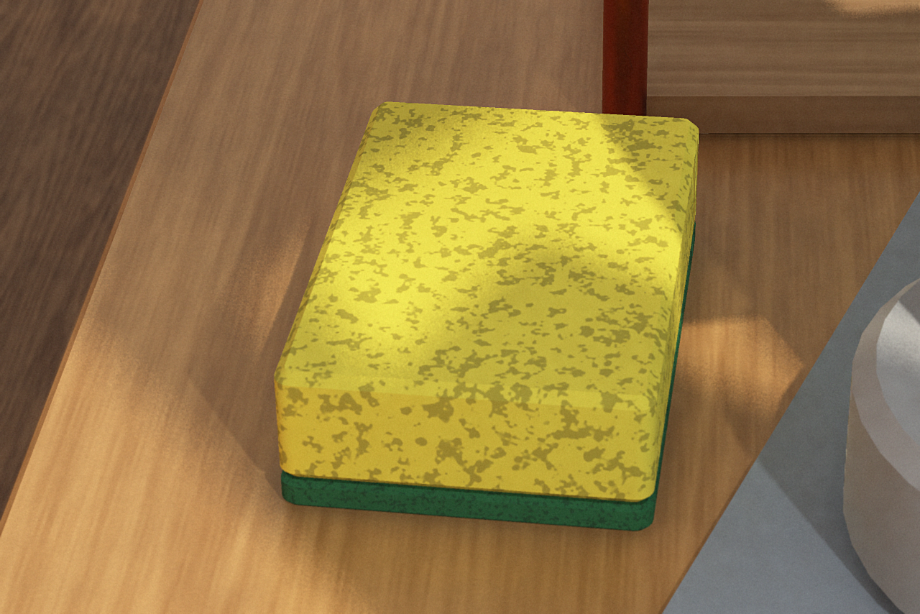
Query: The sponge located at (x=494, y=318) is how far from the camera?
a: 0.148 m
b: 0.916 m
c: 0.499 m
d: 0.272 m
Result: c
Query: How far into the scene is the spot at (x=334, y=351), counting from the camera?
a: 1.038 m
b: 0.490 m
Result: b
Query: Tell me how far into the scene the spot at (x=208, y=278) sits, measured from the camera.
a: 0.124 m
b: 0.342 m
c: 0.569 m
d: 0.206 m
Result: c
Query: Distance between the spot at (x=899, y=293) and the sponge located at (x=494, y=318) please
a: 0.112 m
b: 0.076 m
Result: b
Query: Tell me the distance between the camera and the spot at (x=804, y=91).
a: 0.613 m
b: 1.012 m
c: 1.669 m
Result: a
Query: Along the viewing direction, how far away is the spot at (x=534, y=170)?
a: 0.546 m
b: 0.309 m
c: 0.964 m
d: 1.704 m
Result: a
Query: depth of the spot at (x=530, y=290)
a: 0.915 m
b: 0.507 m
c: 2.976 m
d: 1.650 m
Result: b
